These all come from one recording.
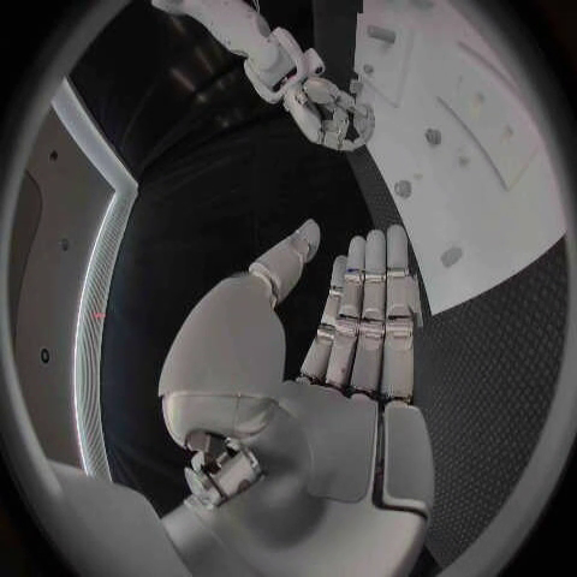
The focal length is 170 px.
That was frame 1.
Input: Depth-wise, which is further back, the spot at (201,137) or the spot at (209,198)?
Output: The spot at (201,137).
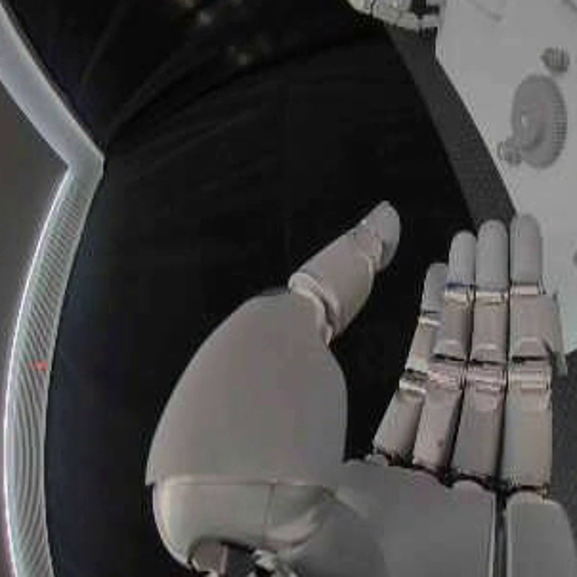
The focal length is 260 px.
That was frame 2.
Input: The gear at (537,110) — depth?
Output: 4.5 inches.
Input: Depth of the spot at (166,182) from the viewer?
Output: 46.7 inches.
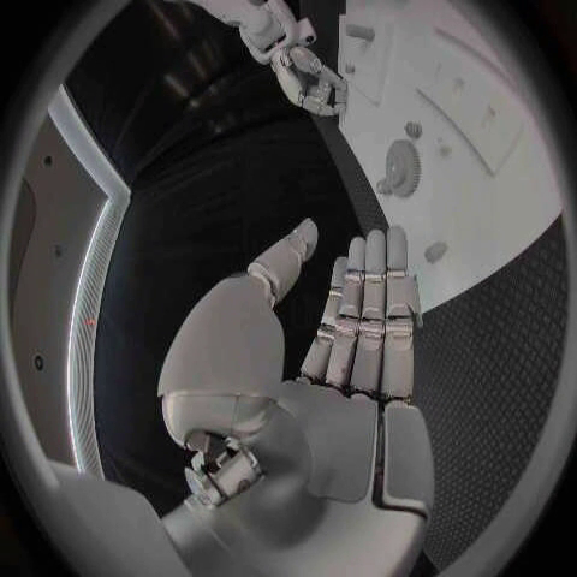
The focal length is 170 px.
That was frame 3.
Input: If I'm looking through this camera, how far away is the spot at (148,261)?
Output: 31.3 inches.
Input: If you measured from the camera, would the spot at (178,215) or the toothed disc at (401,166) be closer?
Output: The toothed disc at (401,166).
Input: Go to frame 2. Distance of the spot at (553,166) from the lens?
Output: 4.8 inches.
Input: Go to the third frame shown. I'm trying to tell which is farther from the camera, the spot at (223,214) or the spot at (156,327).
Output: The spot at (223,214).
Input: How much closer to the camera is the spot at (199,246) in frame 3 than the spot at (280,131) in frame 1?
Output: 12.6 inches.
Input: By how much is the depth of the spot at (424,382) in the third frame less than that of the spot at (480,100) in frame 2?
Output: 1.1 inches.
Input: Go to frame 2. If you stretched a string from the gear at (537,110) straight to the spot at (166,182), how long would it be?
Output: 53.1 inches.
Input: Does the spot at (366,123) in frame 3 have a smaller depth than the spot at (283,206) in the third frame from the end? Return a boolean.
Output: True
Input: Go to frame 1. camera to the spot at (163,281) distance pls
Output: 29.6 inches.
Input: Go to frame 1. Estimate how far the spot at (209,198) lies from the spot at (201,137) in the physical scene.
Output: 29.0 inches.
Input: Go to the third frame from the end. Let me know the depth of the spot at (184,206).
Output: 36.7 inches.
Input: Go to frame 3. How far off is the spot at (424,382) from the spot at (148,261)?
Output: 51.0 inches.
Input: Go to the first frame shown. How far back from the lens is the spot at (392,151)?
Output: 8.2 inches.
